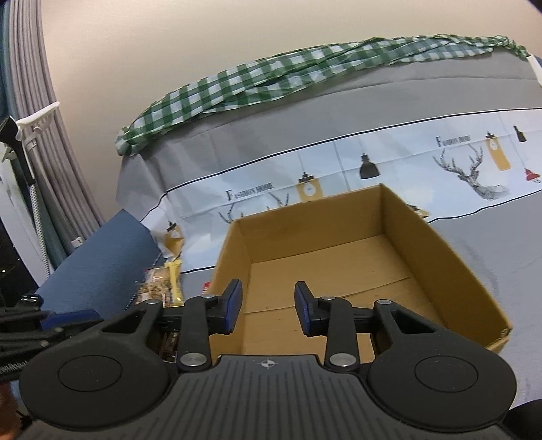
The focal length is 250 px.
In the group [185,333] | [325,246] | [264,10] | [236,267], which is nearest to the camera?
[185,333]

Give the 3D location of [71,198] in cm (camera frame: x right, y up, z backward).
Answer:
(-81.6, 11.6, -81.4)

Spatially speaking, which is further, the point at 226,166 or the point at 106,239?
the point at 226,166

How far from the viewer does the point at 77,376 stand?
4.0 centimetres

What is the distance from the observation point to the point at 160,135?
639 millimetres

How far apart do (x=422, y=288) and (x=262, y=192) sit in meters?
0.469

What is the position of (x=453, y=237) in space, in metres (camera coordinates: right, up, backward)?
(0.363, -0.022, -0.403)

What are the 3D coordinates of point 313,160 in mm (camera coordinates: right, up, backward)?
(116, 168, -629)

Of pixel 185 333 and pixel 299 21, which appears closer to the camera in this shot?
pixel 185 333

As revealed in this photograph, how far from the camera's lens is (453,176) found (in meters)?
0.536

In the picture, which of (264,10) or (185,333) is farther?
(264,10)

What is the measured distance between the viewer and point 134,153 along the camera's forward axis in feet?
2.103

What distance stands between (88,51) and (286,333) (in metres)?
1.212

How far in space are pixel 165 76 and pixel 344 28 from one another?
625mm

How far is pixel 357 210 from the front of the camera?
42.7cm

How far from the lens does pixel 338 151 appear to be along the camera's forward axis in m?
0.617

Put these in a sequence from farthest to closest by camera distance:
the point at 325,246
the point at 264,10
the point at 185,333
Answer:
1. the point at 264,10
2. the point at 325,246
3. the point at 185,333

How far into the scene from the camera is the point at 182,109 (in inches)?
24.49

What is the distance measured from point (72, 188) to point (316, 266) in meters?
1.018

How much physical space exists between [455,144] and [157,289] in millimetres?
833

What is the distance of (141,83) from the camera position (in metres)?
0.731

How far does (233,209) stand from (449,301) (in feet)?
1.821

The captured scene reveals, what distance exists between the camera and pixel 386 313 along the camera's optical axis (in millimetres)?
79
